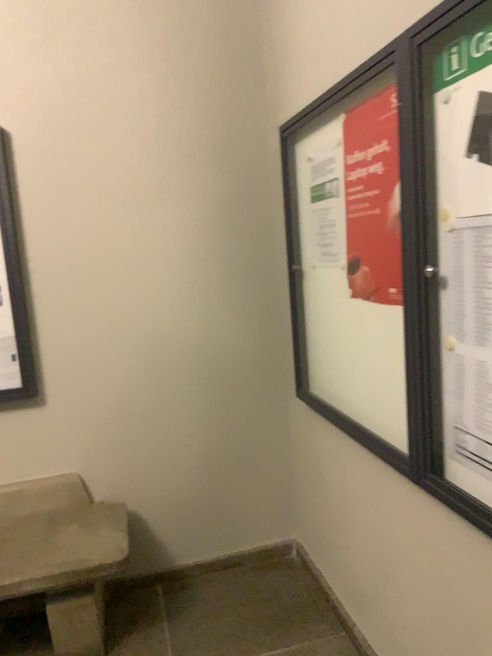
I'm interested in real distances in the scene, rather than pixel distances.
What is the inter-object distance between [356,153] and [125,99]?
3.75 feet

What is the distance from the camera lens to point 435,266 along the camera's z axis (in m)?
1.32

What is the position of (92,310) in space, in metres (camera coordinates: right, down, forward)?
(-0.67, -0.05, 2.41)

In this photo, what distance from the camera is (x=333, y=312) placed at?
2.01m

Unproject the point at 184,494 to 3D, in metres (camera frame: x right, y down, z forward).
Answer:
(-0.29, 0.82, 2.60)

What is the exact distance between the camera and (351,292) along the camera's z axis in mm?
1843

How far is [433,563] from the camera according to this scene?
1.50 metres

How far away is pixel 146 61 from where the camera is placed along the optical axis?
92.1 inches

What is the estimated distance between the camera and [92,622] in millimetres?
2070

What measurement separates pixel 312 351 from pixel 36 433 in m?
1.26

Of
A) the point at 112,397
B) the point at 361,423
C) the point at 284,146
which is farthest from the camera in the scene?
the point at 112,397

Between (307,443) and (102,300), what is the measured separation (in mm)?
1118

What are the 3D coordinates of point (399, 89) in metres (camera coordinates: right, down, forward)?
(0.37, -0.56, 1.32)

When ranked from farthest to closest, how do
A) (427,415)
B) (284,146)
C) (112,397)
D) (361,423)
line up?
(112,397) → (284,146) → (361,423) → (427,415)

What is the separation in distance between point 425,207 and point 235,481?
1770 mm

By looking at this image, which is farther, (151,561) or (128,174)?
(151,561)

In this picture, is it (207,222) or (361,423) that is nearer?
(361,423)

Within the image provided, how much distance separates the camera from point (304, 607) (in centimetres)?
231

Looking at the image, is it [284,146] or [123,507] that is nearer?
[284,146]

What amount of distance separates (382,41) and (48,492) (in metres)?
2.13

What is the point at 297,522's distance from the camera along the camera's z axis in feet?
8.99

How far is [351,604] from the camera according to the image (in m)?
2.14

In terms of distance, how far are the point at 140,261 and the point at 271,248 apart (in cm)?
61
